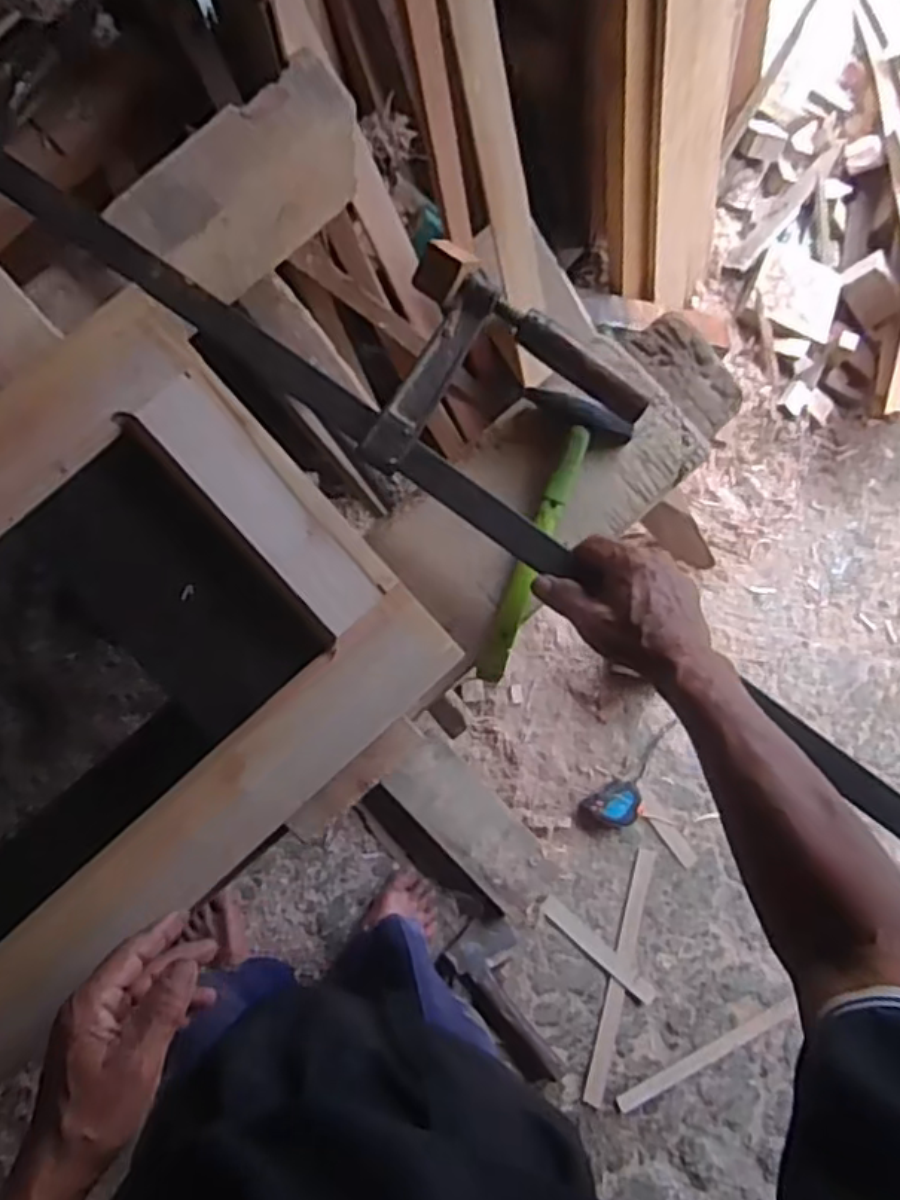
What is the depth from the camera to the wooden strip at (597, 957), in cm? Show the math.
Edge pixels: (541, 903), (653, 1000)
Actual size across the line of sight ≈ 24.4 cm
Apparent size = √((653 - 541)² + (1000 - 903)²) = 148 px
Focal length ≈ 840 px
Distance from the camera = focal length · actual size / apparent size = 840 · 24.4 / 148 = 138.5 cm
